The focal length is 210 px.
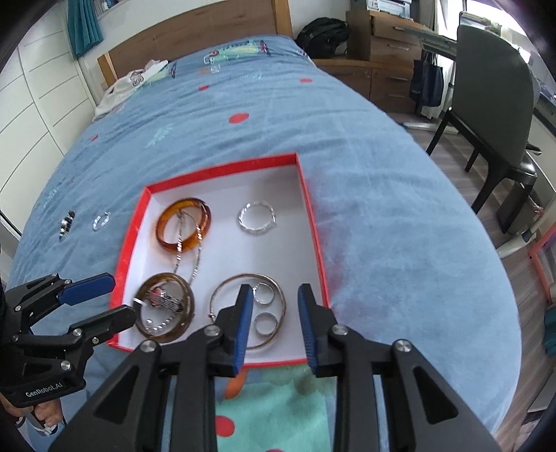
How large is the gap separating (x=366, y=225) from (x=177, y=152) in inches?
13.40

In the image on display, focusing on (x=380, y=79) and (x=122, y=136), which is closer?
(x=122, y=136)

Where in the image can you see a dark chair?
(493, 94)

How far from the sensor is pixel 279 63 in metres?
0.717

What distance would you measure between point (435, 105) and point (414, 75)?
0.898 feet

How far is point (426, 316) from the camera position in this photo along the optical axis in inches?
5.62

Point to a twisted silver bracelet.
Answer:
(256, 217)

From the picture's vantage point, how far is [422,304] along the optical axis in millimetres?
150

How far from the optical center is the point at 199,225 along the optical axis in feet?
0.747

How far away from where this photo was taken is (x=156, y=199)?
0.261 metres

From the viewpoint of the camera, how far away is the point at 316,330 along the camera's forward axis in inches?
3.16

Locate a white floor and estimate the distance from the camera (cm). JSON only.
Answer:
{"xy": [237, 252], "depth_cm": 21.4}

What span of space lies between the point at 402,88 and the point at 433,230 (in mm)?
1655

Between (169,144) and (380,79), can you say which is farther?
(380,79)

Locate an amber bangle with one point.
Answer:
[183, 229]

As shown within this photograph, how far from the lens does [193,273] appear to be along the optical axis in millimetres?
206

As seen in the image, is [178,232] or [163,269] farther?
[178,232]

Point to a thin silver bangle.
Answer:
(282, 297)

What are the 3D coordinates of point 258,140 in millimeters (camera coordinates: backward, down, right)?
(-317, -149, -27)

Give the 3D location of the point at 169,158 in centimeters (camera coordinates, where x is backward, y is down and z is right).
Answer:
(-33.9, -13.9, -19.5)

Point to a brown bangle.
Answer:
(164,309)

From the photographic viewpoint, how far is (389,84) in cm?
111.9

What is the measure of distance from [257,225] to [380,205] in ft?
0.452
